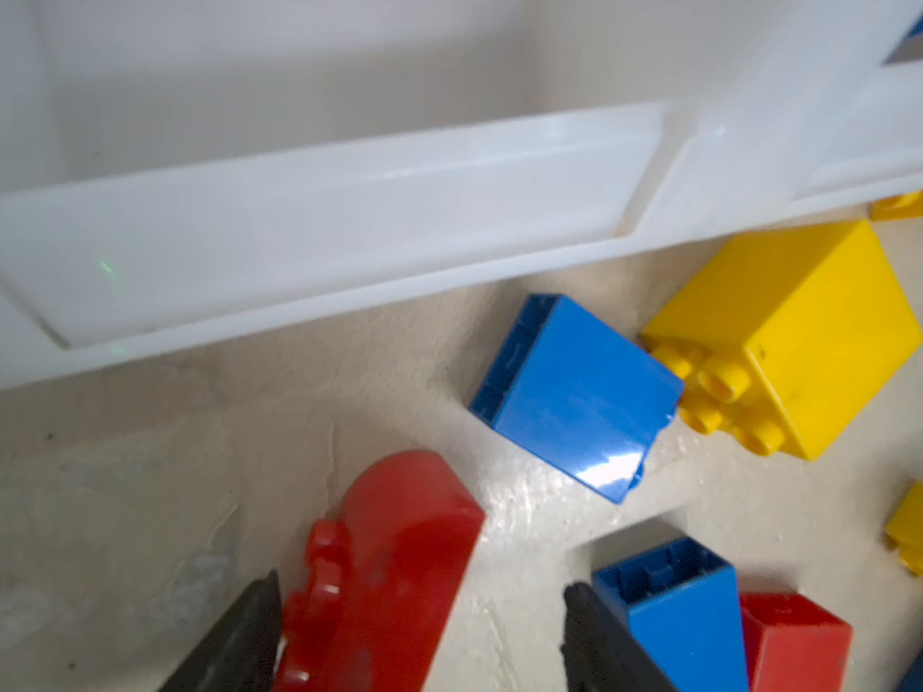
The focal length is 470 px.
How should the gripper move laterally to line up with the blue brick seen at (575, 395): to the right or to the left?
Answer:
Right
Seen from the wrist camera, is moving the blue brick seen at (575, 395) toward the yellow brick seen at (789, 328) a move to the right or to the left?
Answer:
Right
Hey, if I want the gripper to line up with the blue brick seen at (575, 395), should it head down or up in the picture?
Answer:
Up
